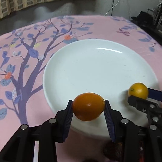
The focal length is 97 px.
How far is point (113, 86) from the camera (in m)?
0.208
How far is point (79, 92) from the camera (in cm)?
19.2
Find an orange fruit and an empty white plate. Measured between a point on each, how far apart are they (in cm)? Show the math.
Orange fruit: pixel (88, 106), depth ≈ 10.4 cm
Empty white plate: pixel (97, 70), depth ≈ 23.2 cm
Difference in the image plane ≈ 5.7 cm
Depth difference = 23.2 − 10.4 = 12.8 cm
Total distance = √(difference in the image plane² + depth difference²) = √(5.7² + 12.8²) = 14.0 cm
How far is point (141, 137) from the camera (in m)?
0.060
